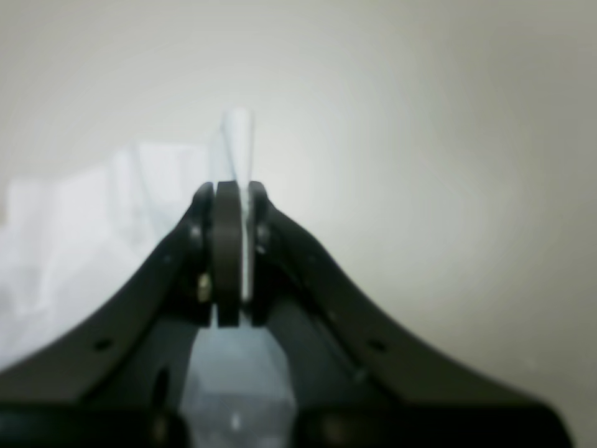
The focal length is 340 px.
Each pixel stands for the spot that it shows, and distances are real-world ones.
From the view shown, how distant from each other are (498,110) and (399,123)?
0.195 feet

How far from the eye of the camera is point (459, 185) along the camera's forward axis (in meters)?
0.209

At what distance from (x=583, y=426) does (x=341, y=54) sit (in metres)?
0.258

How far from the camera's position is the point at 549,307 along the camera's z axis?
0.699 ft

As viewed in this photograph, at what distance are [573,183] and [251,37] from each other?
20.7 cm

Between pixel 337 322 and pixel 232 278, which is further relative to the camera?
pixel 232 278

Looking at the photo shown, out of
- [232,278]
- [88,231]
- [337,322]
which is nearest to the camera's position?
[337,322]

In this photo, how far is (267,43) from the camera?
0.647 feet

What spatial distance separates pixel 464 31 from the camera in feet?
0.699

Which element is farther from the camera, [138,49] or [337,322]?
[138,49]

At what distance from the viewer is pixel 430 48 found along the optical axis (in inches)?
8.25

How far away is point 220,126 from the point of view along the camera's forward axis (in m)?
0.192

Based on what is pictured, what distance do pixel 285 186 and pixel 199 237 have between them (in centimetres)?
10.8

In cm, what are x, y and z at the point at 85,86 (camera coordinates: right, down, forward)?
(-12.3, -7.9, 18.3)

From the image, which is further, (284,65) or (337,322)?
(284,65)

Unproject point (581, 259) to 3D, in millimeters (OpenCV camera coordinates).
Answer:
(164, 21, 217)

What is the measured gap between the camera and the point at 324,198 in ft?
0.649

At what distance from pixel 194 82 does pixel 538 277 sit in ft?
0.750

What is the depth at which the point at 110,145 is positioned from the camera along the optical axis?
183mm

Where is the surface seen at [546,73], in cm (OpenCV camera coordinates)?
(14.6, -8.9, 21.8)

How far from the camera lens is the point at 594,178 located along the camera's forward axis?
0.219m

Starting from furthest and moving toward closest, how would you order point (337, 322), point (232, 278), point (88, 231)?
point (88, 231) > point (232, 278) > point (337, 322)

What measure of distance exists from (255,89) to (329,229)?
0.300 ft
